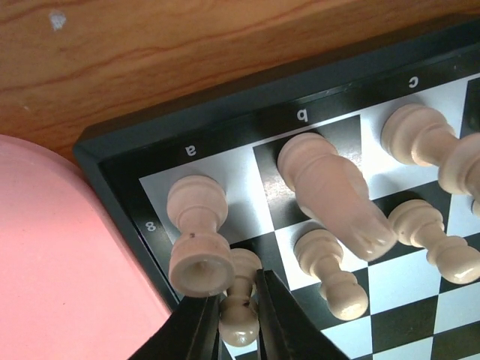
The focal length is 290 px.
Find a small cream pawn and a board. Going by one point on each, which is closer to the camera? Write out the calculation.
Small cream pawn: pixel (319, 253), depth ~ 9.5 cm
Board: pixel (421, 316), depth ~ 13.6 cm
Comparison: 9.5 < 13.6
Closer to the camera: small cream pawn
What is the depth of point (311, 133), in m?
0.082
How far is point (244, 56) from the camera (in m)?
0.085
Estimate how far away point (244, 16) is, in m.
0.080
